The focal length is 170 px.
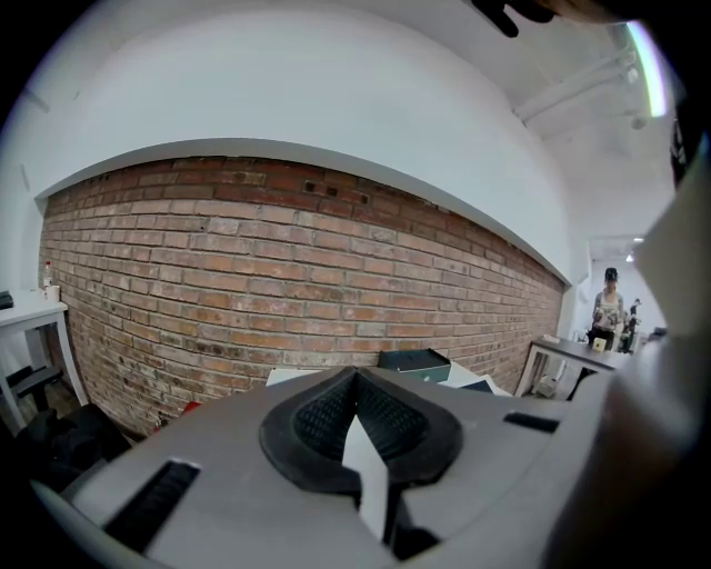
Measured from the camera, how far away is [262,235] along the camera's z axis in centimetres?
48.8

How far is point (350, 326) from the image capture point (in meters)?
0.59

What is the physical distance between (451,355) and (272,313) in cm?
83.0

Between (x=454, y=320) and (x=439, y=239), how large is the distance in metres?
0.39

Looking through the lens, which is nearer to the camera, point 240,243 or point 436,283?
point 240,243

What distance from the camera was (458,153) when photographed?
505mm

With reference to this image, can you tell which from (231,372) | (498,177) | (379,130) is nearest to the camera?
(379,130)

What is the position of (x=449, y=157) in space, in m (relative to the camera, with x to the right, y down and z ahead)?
(0.352, -0.480, 0.493)

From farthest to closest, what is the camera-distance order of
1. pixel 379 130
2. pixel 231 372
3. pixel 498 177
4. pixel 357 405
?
1. pixel 498 177
2. pixel 231 372
3. pixel 379 130
4. pixel 357 405

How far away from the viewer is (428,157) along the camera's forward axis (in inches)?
18.42

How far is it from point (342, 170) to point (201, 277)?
58.4 centimetres

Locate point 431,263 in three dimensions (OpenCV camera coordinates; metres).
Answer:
(0.320, -0.087, 0.669)

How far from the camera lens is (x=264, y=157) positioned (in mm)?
420

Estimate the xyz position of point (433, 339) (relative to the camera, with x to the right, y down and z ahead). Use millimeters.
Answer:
(352, 249, 699)

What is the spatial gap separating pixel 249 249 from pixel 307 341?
1.184 feet

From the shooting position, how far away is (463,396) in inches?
2.37

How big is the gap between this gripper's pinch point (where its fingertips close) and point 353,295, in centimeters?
47.3

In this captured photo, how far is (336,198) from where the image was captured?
1.783 ft

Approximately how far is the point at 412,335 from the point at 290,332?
477 mm

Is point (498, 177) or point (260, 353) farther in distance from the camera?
point (498, 177)

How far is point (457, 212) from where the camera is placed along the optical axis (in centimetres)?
62.5

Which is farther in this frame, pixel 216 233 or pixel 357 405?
pixel 216 233

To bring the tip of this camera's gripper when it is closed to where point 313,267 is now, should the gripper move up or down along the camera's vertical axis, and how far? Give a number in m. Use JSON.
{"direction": "up", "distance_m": 0.110}

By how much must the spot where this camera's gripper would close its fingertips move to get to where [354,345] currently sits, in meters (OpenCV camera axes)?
(-0.011, 0.170, 0.485)

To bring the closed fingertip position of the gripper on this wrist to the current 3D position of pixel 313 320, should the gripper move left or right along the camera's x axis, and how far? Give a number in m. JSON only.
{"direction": "left", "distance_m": 0.150}

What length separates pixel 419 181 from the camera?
47.7cm

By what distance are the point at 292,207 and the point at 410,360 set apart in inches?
26.73
